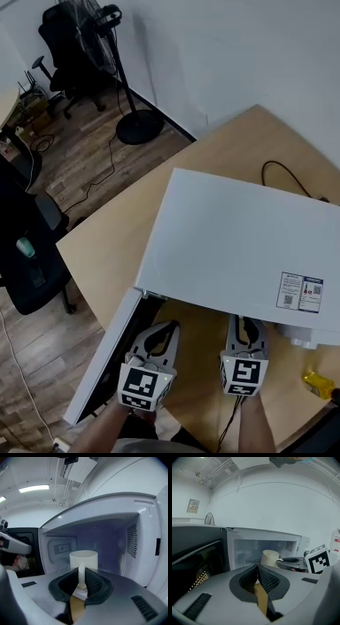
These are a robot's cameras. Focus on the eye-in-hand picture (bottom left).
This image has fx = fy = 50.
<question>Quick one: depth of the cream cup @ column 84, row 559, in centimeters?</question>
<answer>11</answer>
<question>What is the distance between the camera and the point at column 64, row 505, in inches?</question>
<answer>94</answer>
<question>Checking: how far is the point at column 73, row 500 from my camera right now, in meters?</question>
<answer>2.09</answer>
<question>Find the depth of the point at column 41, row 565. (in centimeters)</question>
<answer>16</answer>
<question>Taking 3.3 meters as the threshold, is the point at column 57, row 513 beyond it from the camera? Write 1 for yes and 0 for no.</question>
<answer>0</answer>
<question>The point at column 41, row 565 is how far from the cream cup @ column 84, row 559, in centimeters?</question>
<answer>21</answer>
